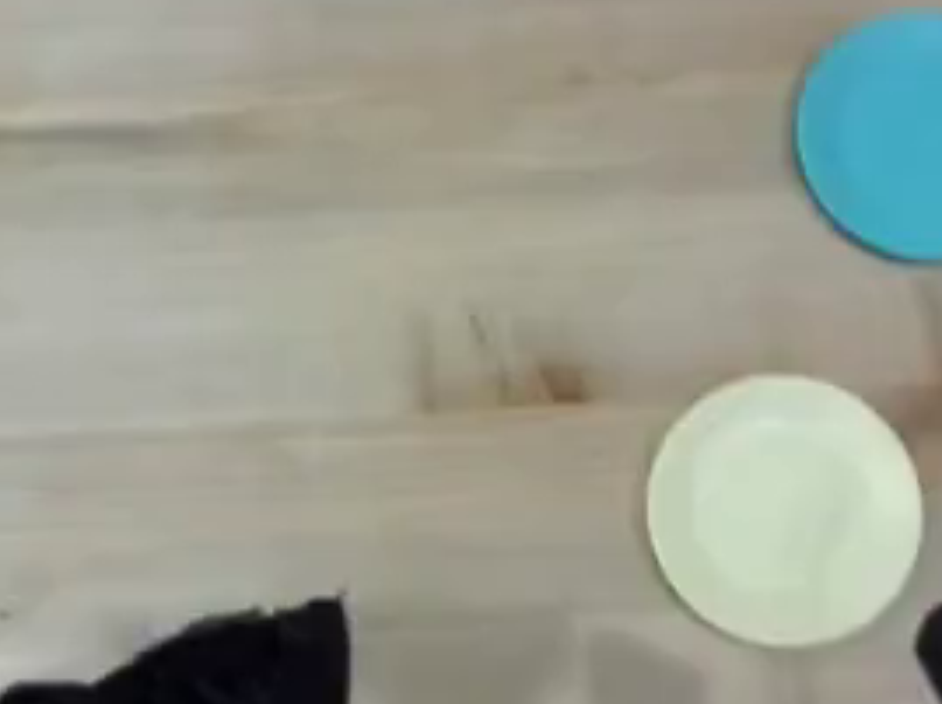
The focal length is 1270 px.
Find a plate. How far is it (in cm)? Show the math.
Location: (782, 488)
Endpoints: (649, 511), (922, 511)
Size in pixels = 922 - 649 = 273 px
Actual size ≈ 11.5 cm
Depth = focal length · actual size / size in pixels = 1270 · 11.5 / 273 = 53.5 cm
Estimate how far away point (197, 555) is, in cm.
53.1
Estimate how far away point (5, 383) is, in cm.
53.9
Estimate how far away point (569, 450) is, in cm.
54.0
